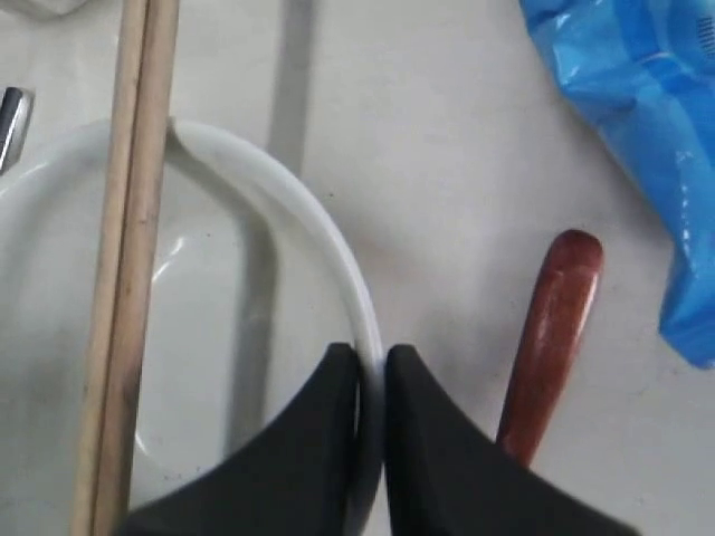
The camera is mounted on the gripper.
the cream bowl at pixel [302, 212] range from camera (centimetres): 13
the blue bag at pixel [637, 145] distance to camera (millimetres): 111
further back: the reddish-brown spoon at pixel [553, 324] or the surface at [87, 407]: reddish-brown spoon at pixel [553, 324]
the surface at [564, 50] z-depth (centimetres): 12
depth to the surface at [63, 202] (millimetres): 156
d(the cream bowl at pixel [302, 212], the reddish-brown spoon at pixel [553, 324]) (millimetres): 74
